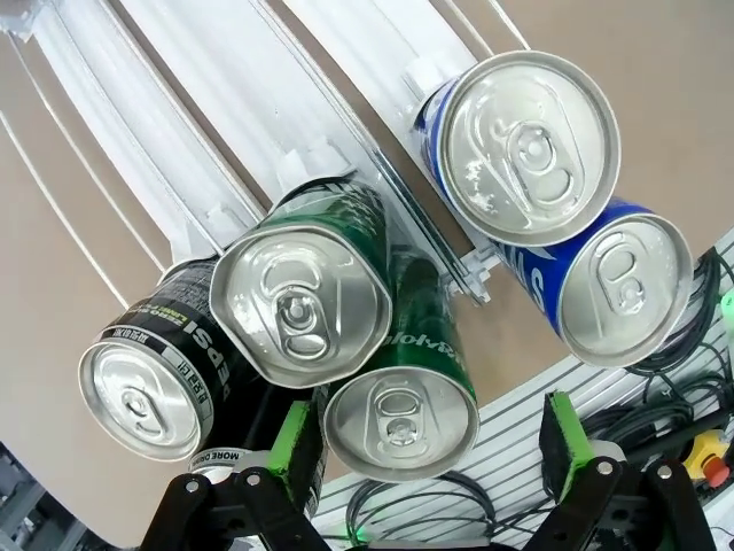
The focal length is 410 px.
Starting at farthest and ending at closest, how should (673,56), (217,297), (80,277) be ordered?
1. (80,277)
2. (673,56)
3. (217,297)

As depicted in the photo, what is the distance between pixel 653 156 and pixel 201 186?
29.3 cm

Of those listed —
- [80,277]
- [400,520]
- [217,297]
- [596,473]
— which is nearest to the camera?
[596,473]

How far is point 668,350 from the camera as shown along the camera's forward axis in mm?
426

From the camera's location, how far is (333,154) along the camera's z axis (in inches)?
8.61

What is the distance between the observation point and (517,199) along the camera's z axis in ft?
0.33

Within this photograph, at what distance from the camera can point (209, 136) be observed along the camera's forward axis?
224 millimetres

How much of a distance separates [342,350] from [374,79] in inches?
6.41

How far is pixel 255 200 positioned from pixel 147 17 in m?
0.15

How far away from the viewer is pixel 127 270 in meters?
0.27

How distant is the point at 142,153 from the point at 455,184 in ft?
0.73

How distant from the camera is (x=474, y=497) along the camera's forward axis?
531 millimetres

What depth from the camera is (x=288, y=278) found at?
11.2 cm

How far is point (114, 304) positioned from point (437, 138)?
29.2 cm

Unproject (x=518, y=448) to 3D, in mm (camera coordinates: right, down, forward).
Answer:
(193, 203, 501)

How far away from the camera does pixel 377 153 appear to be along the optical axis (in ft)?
0.74

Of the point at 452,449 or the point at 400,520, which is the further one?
the point at 400,520

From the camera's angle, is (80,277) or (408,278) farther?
(80,277)

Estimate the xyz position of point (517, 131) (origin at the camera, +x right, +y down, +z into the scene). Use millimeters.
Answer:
(36, -40, 93)

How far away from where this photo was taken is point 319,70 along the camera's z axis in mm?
209

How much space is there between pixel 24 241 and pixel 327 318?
0.33 metres

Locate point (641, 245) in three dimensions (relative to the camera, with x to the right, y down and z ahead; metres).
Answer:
(0.079, -0.015, 0.104)

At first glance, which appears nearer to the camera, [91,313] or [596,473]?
[596,473]
